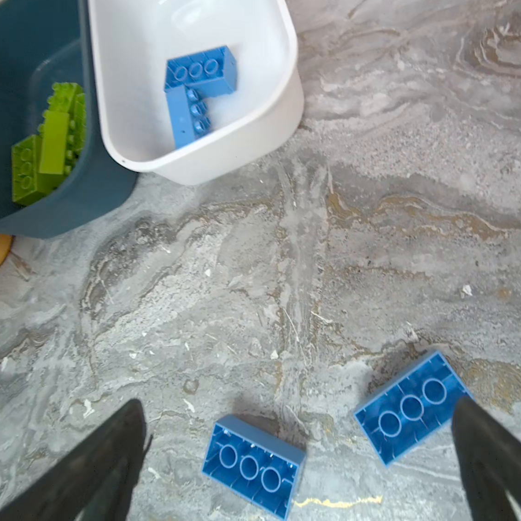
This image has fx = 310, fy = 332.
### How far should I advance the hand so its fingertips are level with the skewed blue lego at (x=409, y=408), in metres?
0.064 metres.

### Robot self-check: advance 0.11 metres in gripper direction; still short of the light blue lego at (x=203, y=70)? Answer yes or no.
Yes.

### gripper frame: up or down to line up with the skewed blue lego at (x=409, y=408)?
Down.

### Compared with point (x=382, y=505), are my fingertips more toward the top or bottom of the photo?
Top.

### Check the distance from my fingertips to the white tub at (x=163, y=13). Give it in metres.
0.403 metres.

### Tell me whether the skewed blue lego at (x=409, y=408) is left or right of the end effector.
Right.

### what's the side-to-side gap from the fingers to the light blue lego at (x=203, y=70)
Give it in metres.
Left 0.091 metres.

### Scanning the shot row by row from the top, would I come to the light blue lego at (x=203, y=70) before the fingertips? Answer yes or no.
Yes.

